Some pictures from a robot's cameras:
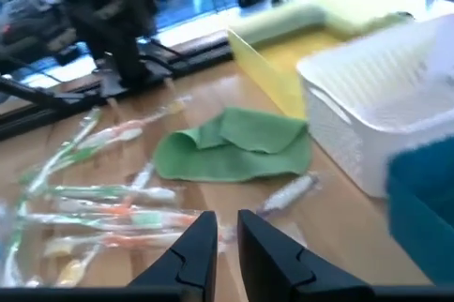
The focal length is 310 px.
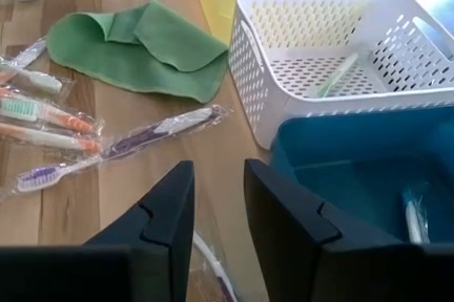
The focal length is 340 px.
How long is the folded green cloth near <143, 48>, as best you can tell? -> 17.5 centimetres
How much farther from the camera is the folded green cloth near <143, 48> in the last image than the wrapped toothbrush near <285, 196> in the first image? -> 7.0 centimetres
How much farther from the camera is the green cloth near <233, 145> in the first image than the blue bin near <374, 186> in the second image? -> 6.5 centimetres
